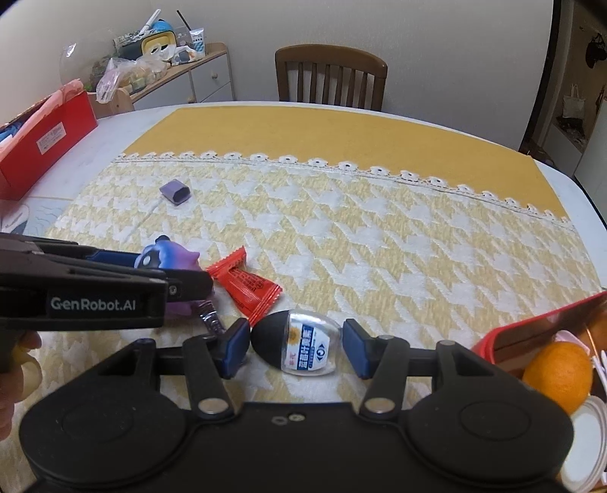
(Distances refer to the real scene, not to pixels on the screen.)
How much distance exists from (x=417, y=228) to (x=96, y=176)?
43.5cm

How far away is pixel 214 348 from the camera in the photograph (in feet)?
0.308

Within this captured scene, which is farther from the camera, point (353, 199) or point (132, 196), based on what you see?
point (132, 196)

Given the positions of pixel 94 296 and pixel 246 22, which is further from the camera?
pixel 246 22

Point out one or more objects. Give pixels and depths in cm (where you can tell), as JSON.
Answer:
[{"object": "red box", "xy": [531, 330], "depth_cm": 12.1}, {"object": "silver wrapper", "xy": [210, 319], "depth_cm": 18.2}, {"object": "small clear bottle", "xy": [307, 349]}, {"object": "orange", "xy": [557, 371]}, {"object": "red snack wrapper", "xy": [246, 284], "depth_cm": 19.1}]

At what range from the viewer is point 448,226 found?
0.795 ft

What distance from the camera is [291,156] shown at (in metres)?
0.318

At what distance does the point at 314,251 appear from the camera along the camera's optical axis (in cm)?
22.8

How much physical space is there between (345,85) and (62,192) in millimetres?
947

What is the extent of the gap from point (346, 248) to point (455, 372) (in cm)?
16.6

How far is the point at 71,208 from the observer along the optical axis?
0.290 m

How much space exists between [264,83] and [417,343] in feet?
3.804

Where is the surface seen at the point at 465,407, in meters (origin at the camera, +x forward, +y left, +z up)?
(0.050, -0.038, -0.034)

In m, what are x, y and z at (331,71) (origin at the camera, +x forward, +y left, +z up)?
(0.876, -0.124, 0.695)

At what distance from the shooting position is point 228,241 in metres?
0.238

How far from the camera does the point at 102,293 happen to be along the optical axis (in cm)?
8.1

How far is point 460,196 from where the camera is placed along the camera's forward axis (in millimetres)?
269

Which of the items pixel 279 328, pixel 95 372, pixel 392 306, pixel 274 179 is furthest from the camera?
pixel 274 179
